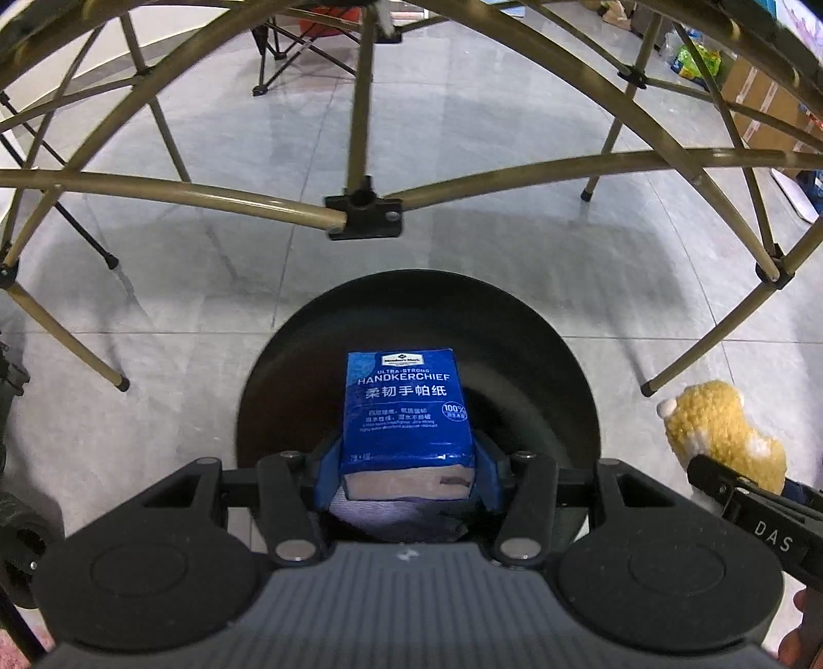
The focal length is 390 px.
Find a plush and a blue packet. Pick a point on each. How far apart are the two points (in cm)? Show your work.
Plush: at (704, 421), depth ≈ 17.3 cm
Blue packet: at (407, 433), depth ≈ 13.7 cm
Offset across the image ≈ 17.4 cm
Depth offset = 17.3 − 13.7 = 3.6 cm
Total distance = √(offset across the image² + depth offset²) = √(17.4² + 3.6²) = 17.8 cm
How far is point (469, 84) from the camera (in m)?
0.919
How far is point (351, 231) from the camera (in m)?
0.230
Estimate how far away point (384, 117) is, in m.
0.807
